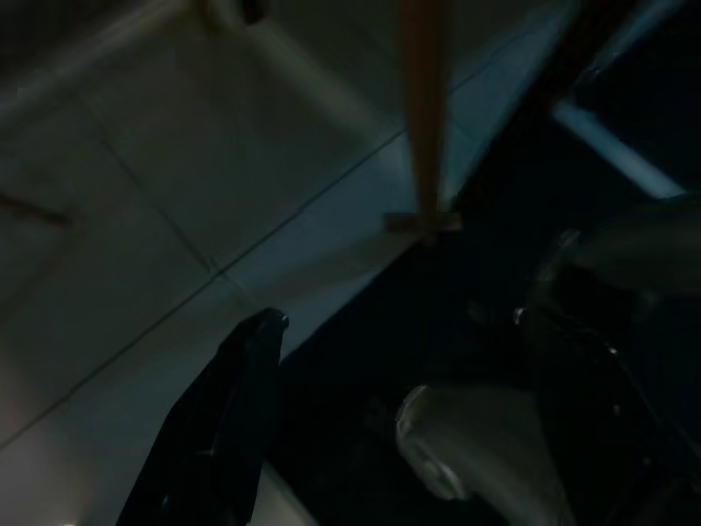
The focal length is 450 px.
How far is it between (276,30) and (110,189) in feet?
1.60

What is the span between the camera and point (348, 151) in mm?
914

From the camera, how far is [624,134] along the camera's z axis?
0.95 metres

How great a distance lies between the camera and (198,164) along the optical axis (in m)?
0.87

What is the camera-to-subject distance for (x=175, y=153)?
0.87 meters

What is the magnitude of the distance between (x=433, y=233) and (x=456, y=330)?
180 mm

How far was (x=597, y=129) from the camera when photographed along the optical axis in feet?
3.19

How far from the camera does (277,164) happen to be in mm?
890

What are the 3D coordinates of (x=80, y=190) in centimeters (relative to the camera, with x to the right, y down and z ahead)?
(-51.4, -13.5, 83.7)

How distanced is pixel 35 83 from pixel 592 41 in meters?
0.95

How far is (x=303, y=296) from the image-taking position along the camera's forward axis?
0.82 m

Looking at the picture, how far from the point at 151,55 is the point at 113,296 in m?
0.50

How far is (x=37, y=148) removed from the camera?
0.85m

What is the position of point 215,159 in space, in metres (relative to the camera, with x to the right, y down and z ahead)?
(-0.271, -0.201, 0.875)
